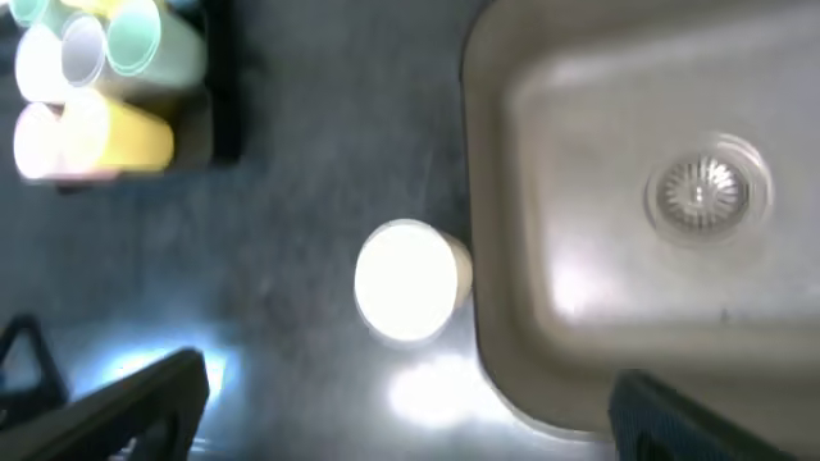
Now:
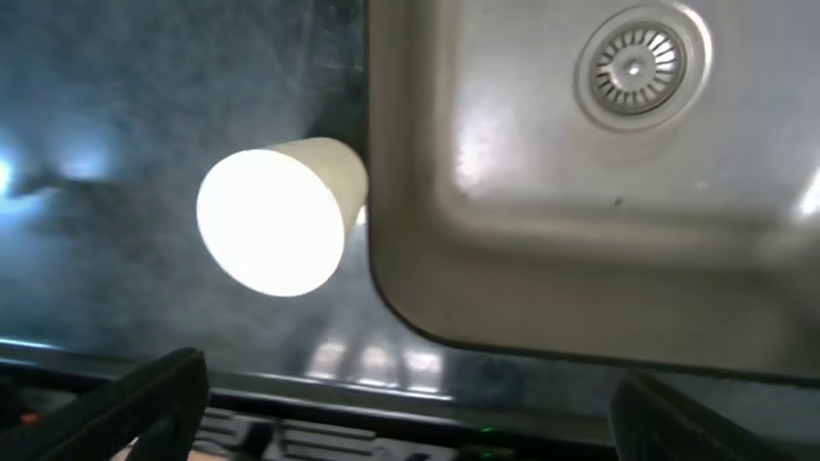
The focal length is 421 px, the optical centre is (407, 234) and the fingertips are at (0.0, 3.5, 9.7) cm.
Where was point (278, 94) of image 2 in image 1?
[407, 213]
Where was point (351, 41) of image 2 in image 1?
[457, 174]
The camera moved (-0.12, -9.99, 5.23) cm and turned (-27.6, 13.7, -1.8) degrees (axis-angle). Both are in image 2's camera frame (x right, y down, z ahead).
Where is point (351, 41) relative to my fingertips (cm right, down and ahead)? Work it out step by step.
Same point in image 1: (457, 174)
Lens distortion: small
Corrected for the turn = (457, 174) rotated by (27.6, -13.7, 1.8) degrees = (360, -69)
Parallax in y = -69 - 41 = -110 px
Pixels from centre = -69 - 234 = -303 px
Depth = (focal length · move down - pixels from centre · move ahead) / parallax = (421 · (-9.99) - (-303) · 5.23) / (-110) = (-4205.79 - (-1584.69)) / (-110) = -2621.1 / (-110) = 23.8 cm
Right of the camera = (x - centre x) · depth / focal length = (351 - 407) · 23.8 / 421 = -3.2 cm
Down from the camera = (y - centre y) · depth / focal length = (41 - 234) · 23.8 / 421 = -10.9 cm
Offset = (right, down, depth) - fingertips = (-3.2, -10.9, 23.8) - (0.0, 3.5, 9.7) = (-3.2, -14.4, 14.1) cm
Between the fingers? no
